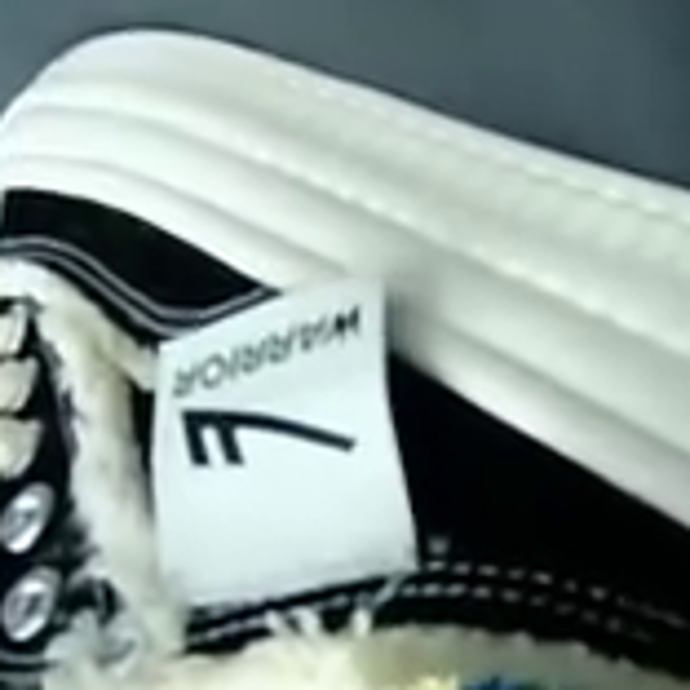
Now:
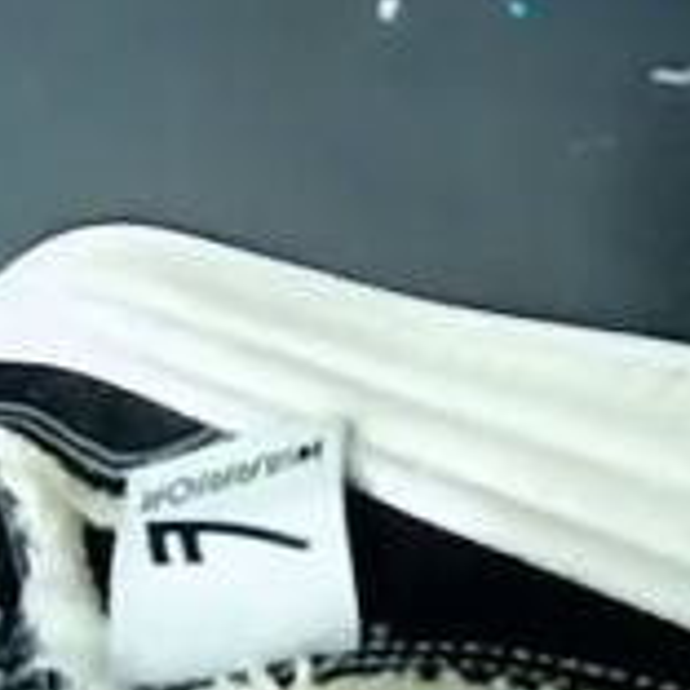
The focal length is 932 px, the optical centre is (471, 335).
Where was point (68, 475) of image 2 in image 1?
[112, 327]
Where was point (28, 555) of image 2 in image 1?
[75, 427]
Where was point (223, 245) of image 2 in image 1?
[256, 46]
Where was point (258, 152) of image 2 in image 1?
out of view
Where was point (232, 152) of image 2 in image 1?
out of view
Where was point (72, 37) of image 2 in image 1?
out of view
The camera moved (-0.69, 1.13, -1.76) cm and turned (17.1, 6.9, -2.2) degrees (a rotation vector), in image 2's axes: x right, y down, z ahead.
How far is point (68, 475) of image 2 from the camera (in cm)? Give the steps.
Same point in image 1: (112, 327)
Lens distortion: too large to triangulate
Depth by eye ≈ 14.3 cm
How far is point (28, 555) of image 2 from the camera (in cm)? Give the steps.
Same point in image 1: (75, 427)
Lens distortion: too large to triangulate
Depth by eye ≈ 13.4 cm
